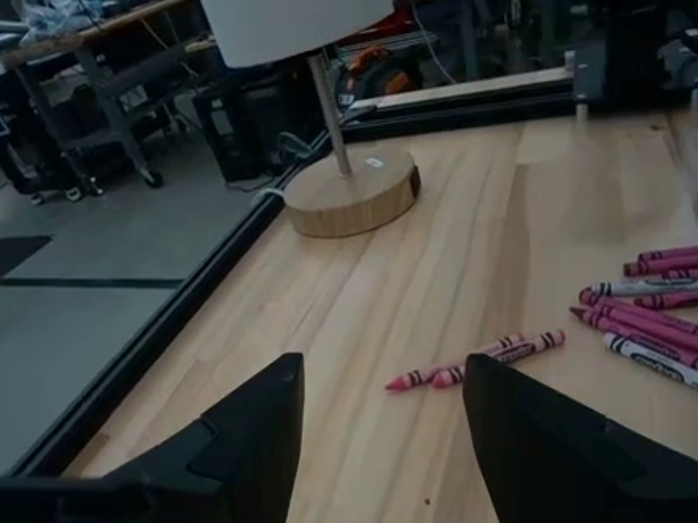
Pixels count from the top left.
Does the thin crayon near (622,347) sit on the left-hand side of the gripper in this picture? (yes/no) no
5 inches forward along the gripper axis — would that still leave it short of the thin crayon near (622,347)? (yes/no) yes
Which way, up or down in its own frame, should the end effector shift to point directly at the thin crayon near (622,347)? down
